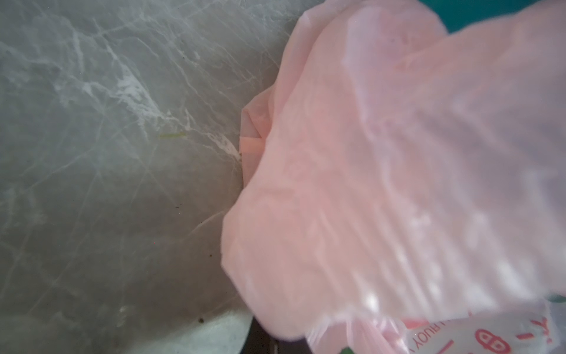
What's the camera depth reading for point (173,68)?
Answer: Approx. 11.9 cm
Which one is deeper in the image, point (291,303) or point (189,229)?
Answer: Point (189,229)
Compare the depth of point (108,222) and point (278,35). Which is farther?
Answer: Point (278,35)
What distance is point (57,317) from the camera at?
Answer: Approx. 9.2 cm
